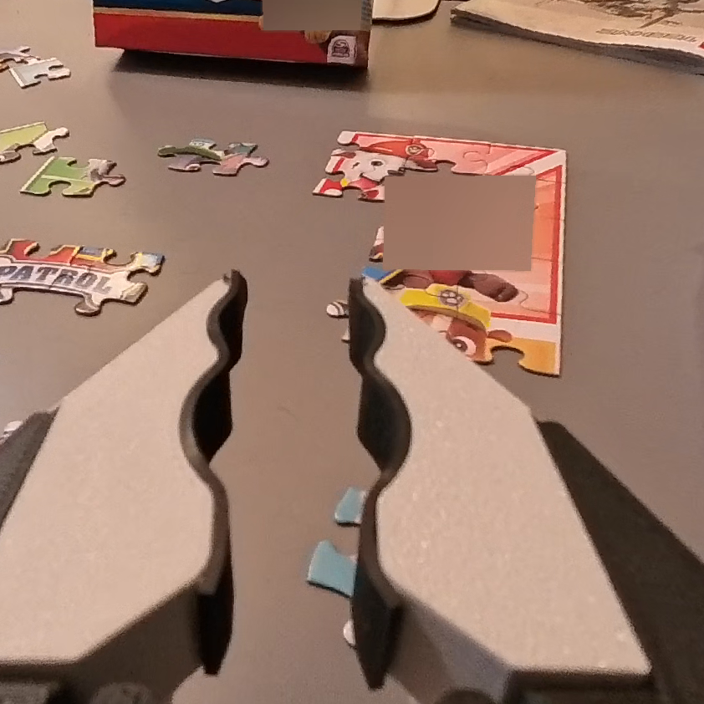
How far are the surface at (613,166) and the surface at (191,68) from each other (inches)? 10.8 inches
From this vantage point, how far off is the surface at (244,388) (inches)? 9.2 inches
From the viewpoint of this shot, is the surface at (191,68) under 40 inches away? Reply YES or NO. YES
